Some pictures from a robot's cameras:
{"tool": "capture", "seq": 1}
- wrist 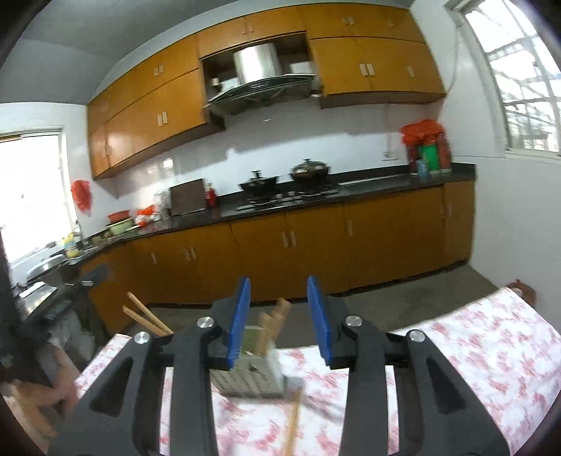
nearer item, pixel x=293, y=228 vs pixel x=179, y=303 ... pixel x=293, y=228
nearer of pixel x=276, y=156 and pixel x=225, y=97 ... pixel x=225, y=97
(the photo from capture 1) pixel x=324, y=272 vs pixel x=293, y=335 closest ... pixel x=293, y=335
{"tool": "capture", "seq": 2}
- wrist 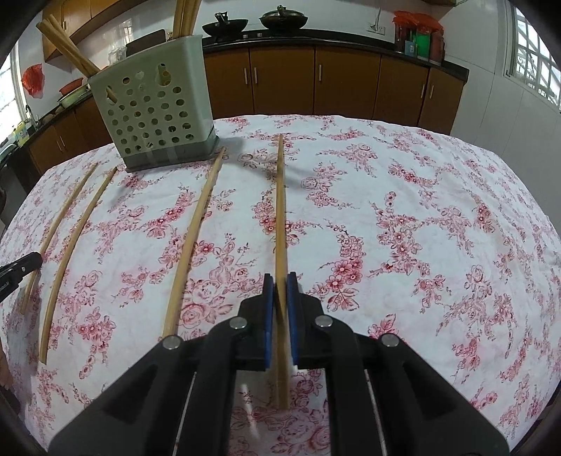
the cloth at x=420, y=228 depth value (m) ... 0.16
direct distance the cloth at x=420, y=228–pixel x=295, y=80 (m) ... 1.25
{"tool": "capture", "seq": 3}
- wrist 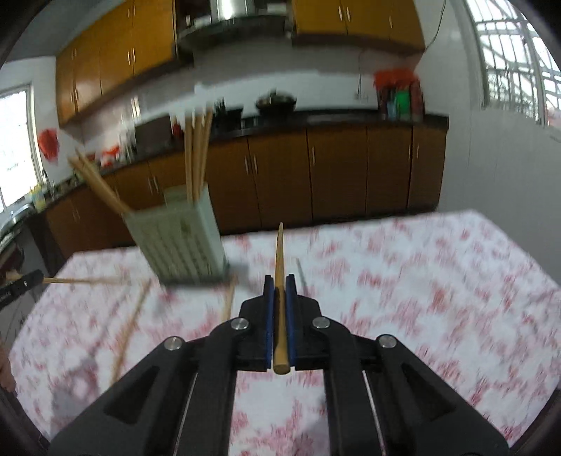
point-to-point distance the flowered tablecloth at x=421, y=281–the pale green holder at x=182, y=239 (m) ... 0.35
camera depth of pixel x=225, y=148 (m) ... 1.28
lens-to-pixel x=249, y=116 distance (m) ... 1.66
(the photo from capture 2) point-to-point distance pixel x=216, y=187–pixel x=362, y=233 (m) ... 0.13
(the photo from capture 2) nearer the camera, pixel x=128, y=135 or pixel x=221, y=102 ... pixel x=128, y=135
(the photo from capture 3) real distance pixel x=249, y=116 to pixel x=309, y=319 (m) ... 1.89
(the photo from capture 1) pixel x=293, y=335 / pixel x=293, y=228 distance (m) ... 0.69
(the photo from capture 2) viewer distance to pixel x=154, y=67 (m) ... 0.13
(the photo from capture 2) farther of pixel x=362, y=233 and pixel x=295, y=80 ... pixel x=295, y=80
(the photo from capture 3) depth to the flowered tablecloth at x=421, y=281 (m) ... 0.27
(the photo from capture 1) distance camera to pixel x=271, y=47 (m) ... 1.26
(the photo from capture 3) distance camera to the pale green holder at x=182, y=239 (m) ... 0.28
